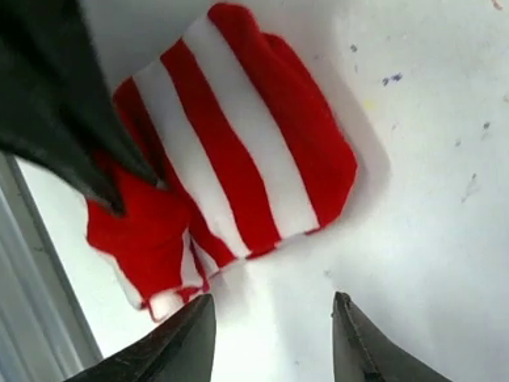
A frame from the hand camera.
<question>Robot, is the red-and-white striped sock located at (231, 118) under 12 centimetres from your finger tips? (Y/N)</question>
<answer>Y</answer>
